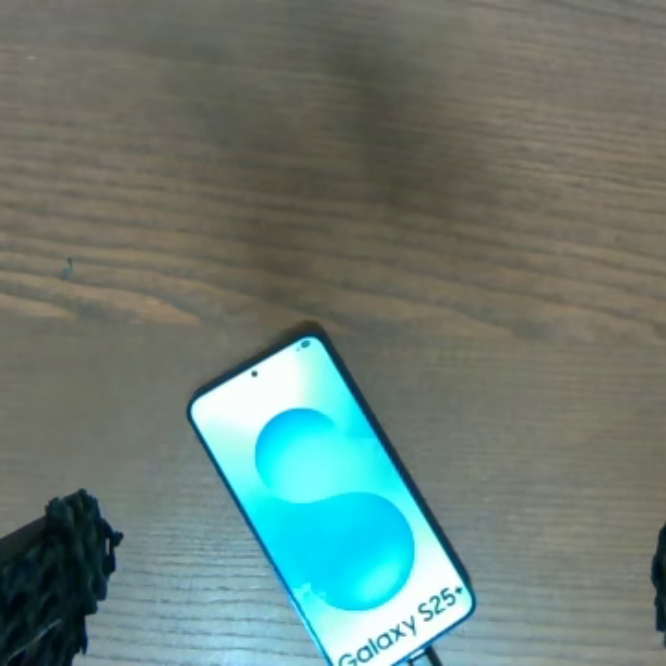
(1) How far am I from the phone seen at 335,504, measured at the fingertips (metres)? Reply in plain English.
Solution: The gap between the jaw tips and the phone seen at 335,504 is about 0.196 meters.
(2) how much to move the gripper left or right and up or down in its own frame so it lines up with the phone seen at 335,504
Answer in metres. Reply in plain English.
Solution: In gripper coordinates, pointing the fingers straight at the phone seen at 335,504 calls for a shift of 0.022 meters left and 0.126 meters down.
